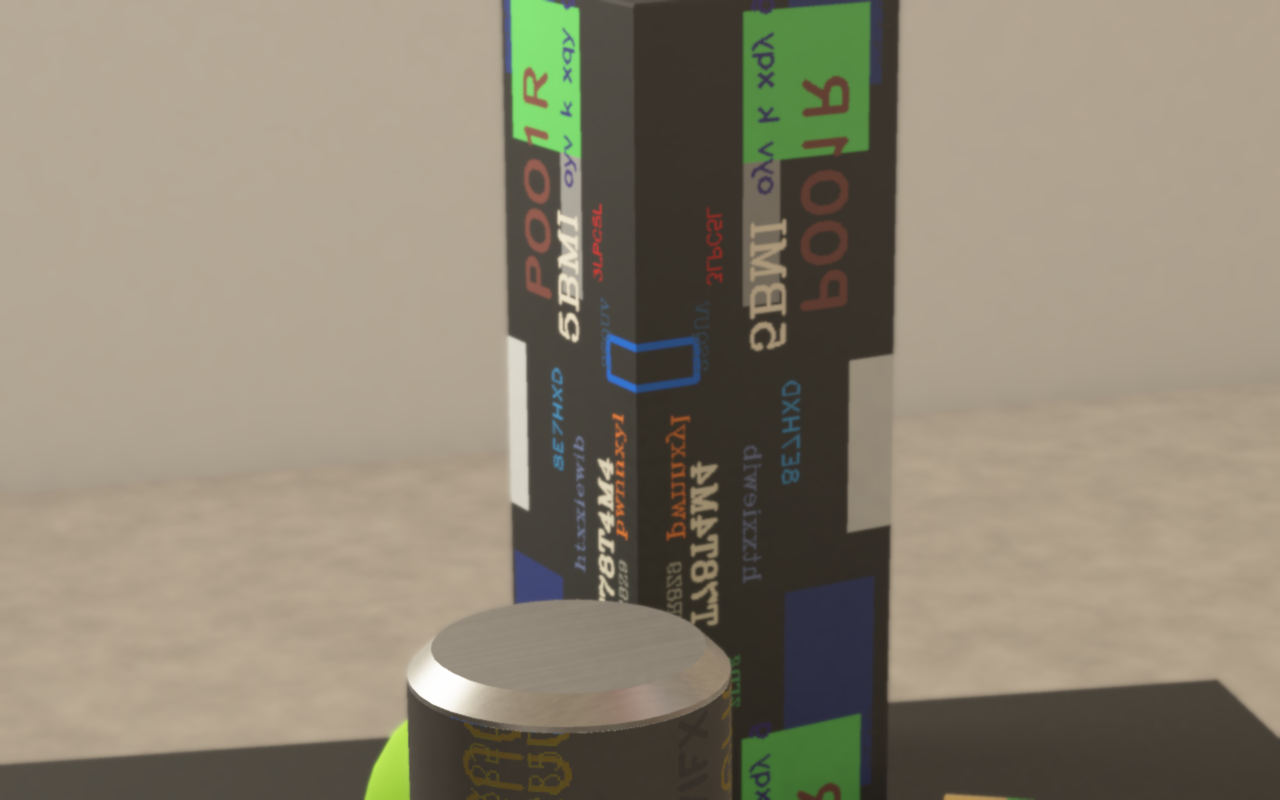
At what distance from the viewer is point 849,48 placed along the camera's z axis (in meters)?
0.674

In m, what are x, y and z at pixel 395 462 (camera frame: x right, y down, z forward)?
(-0.297, 0.076, 3.454)

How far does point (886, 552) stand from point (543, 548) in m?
0.087

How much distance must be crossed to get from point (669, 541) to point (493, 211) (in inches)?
108.80

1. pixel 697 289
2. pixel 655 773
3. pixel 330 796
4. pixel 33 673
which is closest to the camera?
pixel 655 773

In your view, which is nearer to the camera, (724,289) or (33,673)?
(724,289)

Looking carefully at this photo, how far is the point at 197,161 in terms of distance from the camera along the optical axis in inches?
130.16

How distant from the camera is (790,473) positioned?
69.3 cm

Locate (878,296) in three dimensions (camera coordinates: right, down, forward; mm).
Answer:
(58, -25, 694)

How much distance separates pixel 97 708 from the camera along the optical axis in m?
2.659

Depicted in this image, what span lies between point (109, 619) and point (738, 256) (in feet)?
7.598

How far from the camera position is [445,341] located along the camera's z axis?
3447mm

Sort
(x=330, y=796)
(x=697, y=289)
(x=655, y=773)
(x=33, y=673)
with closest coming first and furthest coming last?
(x=655, y=773), (x=697, y=289), (x=330, y=796), (x=33, y=673)

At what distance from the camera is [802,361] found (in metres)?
0.687

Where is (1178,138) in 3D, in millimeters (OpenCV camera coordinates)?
(695, -337, 3667)

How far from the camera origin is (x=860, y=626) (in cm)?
71.4

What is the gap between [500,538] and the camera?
3.157m

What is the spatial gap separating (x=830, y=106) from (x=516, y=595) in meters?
0.156

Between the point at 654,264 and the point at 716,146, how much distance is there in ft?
0.102

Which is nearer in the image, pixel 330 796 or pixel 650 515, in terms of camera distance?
pixel 650 515

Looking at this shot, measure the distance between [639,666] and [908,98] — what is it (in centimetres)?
313.7

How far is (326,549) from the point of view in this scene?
312.3 centimetres

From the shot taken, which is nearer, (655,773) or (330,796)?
(655,773)
